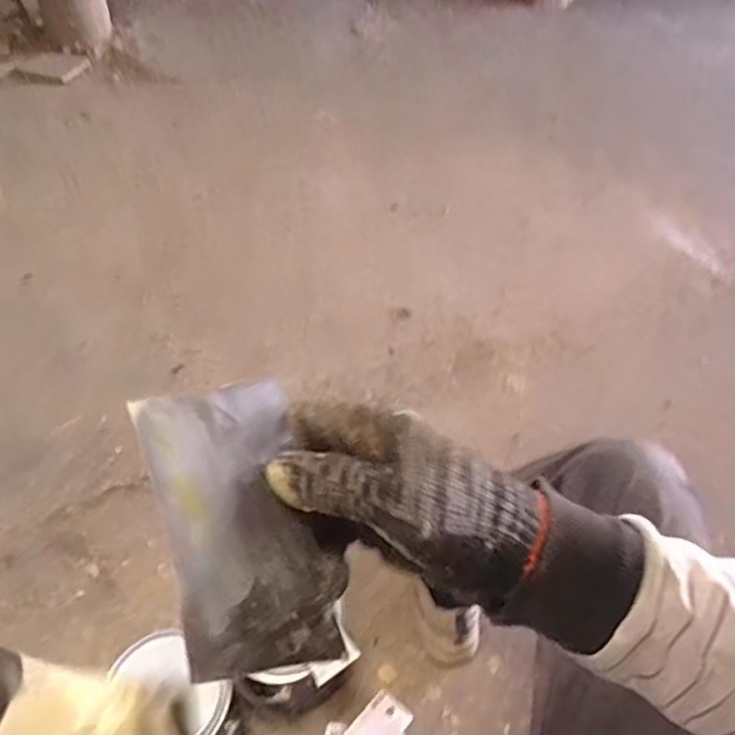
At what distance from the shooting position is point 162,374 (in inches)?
47.86

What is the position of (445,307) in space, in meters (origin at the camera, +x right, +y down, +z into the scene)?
(0.170, -0.130, 1.340)

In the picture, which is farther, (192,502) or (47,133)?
(47,133)

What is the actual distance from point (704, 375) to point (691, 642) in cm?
114.2

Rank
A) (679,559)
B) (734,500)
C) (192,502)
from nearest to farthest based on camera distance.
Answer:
(192,502) < (679,559) < (734,500)

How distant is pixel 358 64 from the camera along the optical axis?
1.93 meters

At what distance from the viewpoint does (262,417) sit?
279 millimetres

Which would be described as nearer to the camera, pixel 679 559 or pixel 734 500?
pixel 679 559

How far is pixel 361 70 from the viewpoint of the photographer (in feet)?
6.29

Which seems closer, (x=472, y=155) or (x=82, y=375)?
(x=82, y=375)

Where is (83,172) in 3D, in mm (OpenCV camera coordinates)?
(-744, -510, 1607)

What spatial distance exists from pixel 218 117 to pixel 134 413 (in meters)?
1.75

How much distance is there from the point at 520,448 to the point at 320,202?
2.804 feet

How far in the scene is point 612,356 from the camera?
1389 mm

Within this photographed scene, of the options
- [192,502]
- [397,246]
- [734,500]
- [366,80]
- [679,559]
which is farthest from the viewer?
[366,80]

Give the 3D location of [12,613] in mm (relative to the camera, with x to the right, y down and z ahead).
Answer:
(-521, 362, 902)

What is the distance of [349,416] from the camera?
28.8 cm

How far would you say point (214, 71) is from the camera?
185.3 cm

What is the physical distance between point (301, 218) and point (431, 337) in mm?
526

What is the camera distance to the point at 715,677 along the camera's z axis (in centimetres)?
29.7

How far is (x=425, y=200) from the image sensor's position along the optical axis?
1604mm

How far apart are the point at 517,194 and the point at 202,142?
35.12 inches

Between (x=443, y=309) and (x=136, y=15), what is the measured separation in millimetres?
1398
